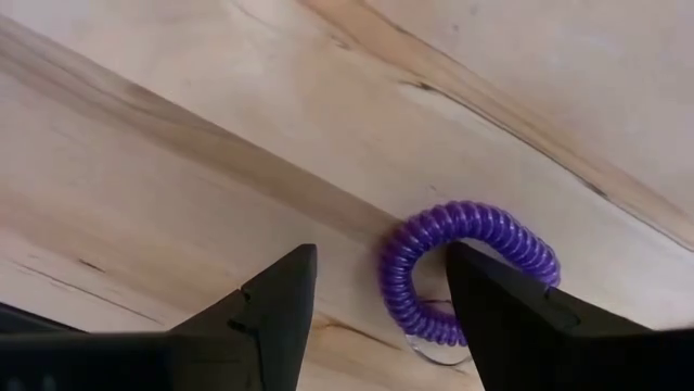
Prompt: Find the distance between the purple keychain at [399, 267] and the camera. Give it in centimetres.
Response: Estimated at 9.1 cm.

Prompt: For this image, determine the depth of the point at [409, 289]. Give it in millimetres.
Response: Close to 95 mm.

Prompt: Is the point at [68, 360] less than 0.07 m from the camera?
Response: Yes.

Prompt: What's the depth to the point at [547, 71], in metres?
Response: Close to 0.073 m.

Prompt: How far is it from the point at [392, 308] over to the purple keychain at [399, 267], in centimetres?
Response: About 1.3 cm.

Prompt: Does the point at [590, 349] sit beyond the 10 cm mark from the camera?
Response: No.

